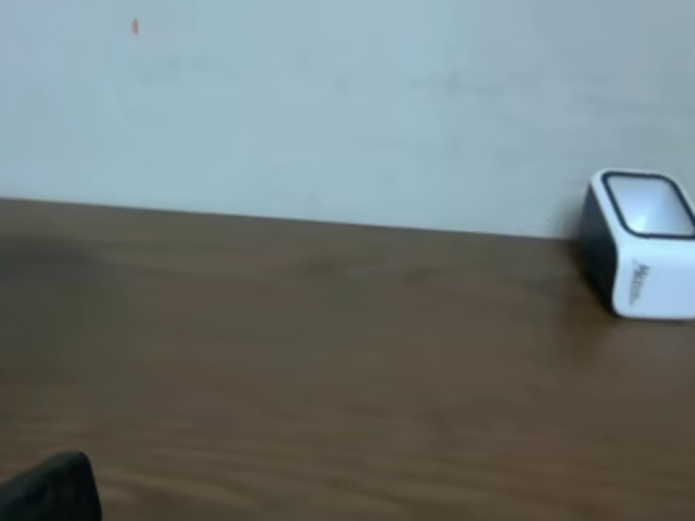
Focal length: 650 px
- If I'm looking through this camera, how far away is pixel (301, 246) (millimetres)? Digits only.
= 581
- Pixel (32, 389) closer than 900 mm to the lens? Write 1 for yes and 0 for no.
= 1
- What is the depth value of pixel (454, 347) (millimetres)? Digits only.
= 451
- Which lies at the greater depth: pixel (525, 149) or pixel (92, 306)?
= pixel (525, 149)
- Is it more than 390 mm from the camera to pixel (105, 197)? Write 1 for yes and 0 for no.
= 1
- Need depth of pixel (678, 468) from the camera. Answer in millimetres. Digits only.
= 352
- how far away is pixel (105, 197) from pixel (454, 347)
Answer in millimetres. Digits only.
= 376
